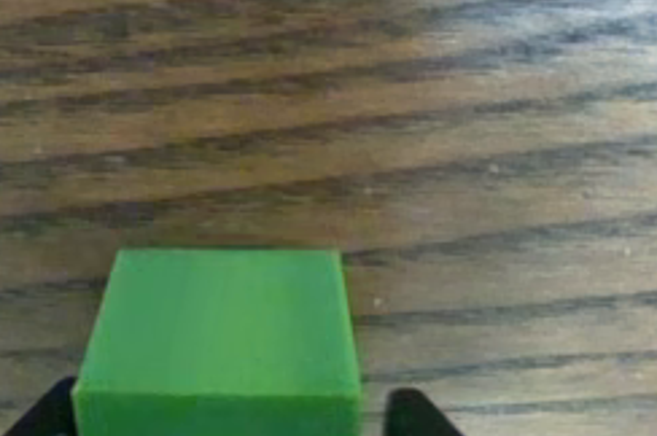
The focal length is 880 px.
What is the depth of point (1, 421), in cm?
11.1
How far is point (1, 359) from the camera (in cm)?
10.8
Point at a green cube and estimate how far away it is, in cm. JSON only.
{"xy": [219, 380], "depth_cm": 7.8}
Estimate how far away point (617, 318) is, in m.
0.10
